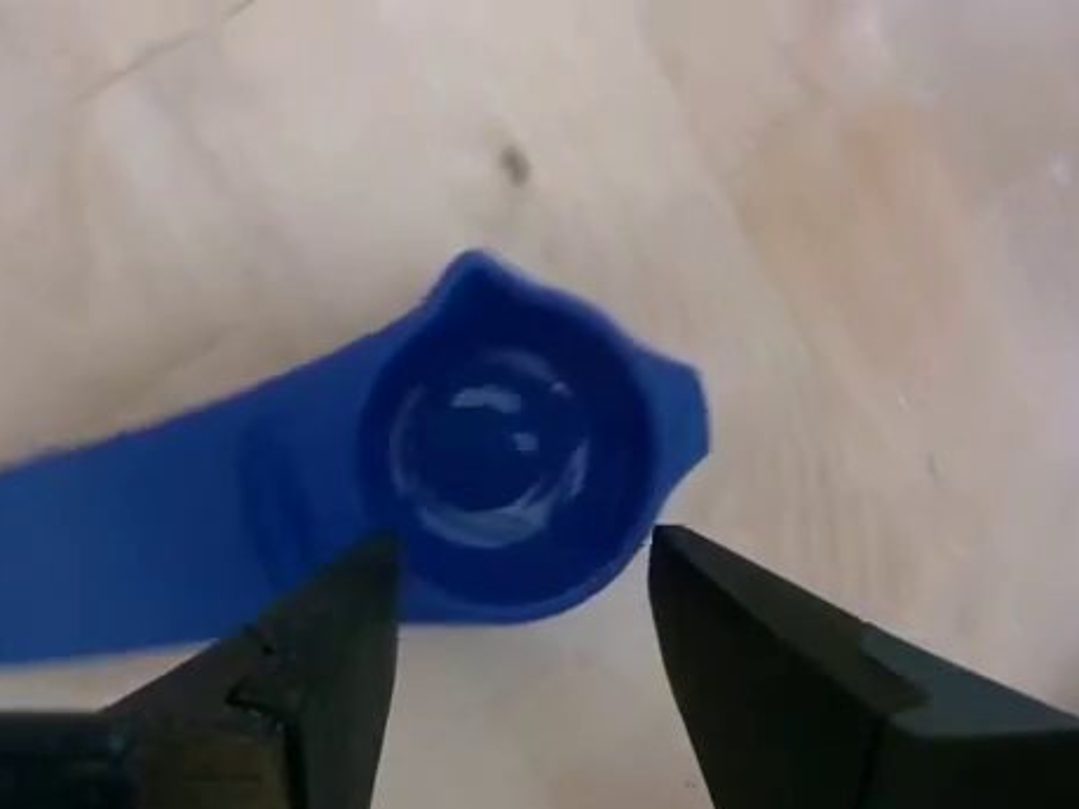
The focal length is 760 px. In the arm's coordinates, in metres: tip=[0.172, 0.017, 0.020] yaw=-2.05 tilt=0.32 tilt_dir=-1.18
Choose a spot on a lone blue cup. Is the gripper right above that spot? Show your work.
Lone blue cup: at (514, 458)
Going straight down, the gripper lands at: (494, 530)
Gap right in the image: about 0.004 m
Gap up in the image: about 0.011 m
Image right, in the arm's axes = (cos(yaw), sin(yaw)) = (cos(-2.05), sin(-2.05)) = (-0.461, -0.887)
Image up, in the arm's axes = (-sin(yaw), cos(yaw)) = (0.887, -0.461)
Move = gap right * image right + gap up * image up = 0.004 * (-0.461, -0.887) + 0.011 * (0.887, -0.461) = (0.008, -0.009) m
Goal = tip + move = (0.172, 0.017) + (0.008, -0.009) = (0.180, 0.008) m
Distance to move = sqrt(0.008^2 + (-0.009)^2) = 0.012 m
Lined up (within 0.02 m)? 0.012 < 0.02, so yes
